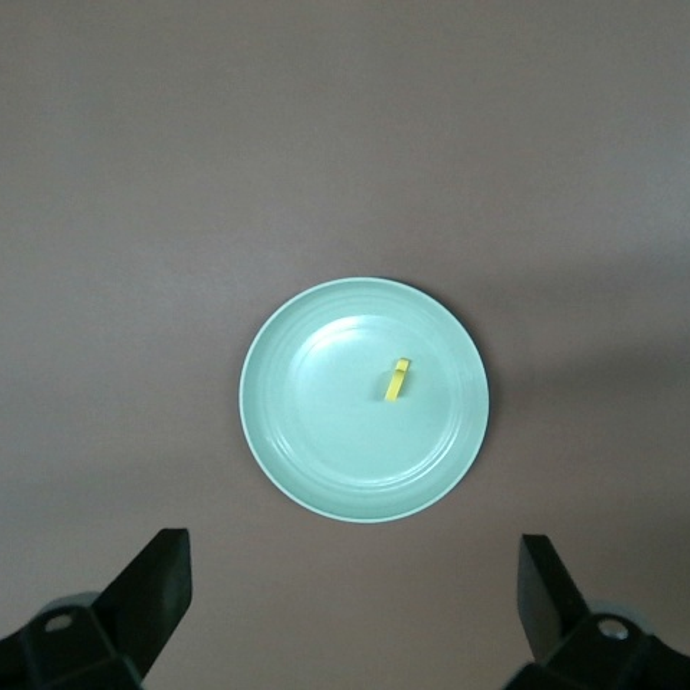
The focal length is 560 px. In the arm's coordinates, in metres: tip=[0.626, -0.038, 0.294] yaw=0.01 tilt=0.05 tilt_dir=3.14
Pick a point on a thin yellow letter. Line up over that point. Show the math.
Thin yellow letter: at (398, 378)
Spot straight below the gripper: (397, 397)
Error right in the picture ≈ 0.001 m
Error up in the picture ≈ 0.015 m
Picture right, in the arm's axes = (cos(yaw), sin(yaw)) = (cos(0.01), sin(0.01)) = (1.000, 0.010)
Picture up, in the arm's axes = (-sin(yaw), cos(yaw)) = (-0.010, 1.000)
Move = error right · picture right + error up · picture up = 0.001 · (1.000, 0.010) + 0.015 · (-0.010, 1.000) = (0.001, 0.015) m
Goal = tip + move = (0.626, -0.038) + (0.001, 0.015) = (0.627, -0.023) m
Distance to move = √(0.001² + 0.015²) = 0.015 m
Lined up already (within 0.02 m)? 0.015 < 0.02, so yes
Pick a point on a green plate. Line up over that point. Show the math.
Green plate: at (316, 431)
Spot straight below the gripper: (397, 397)
Error right in the picture ≈ -0.069 m
Error up in the picture ≈ -0.031 m
Picture right, in the arm's axes = (cos(yaw), sin(yaw)) = (cos(0.01), sin(0.01)) = (1.000, 0.010)
Picture up, in the arm's axes = (-sin(yaw), cos(yaw)) = (-0.010, 1.000)
Move = error right · picture right + error up · picture up = -0.069 · (1.000, 0.010) + (-0.031) · (-0.010, 1.000) = (-0.069, -0.032) m
Goal = tip + move = (0.626, -0.038) + (-0.069, -0.032) = (0.557, -0.070) m
Distance to move = √((-0.069)² + (-0.032)²) = 0.076 m
Lined up already (within 0.02 m)? 0.076 ≥ 0.02, so no
